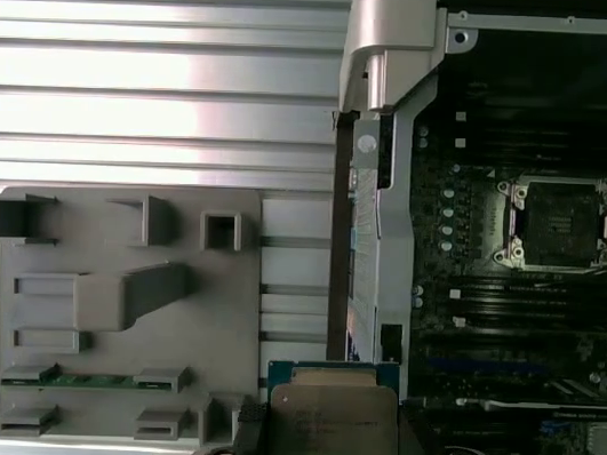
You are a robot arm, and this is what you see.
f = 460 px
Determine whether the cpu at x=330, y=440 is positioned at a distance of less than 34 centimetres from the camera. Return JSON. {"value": true}
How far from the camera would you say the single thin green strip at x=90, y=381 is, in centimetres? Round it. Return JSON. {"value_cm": 36}
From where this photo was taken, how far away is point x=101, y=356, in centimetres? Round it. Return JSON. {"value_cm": 37}
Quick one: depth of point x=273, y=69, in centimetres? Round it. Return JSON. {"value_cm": 38}
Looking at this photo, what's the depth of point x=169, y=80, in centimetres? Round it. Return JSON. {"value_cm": 39}
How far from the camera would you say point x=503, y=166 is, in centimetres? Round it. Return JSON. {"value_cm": 36}
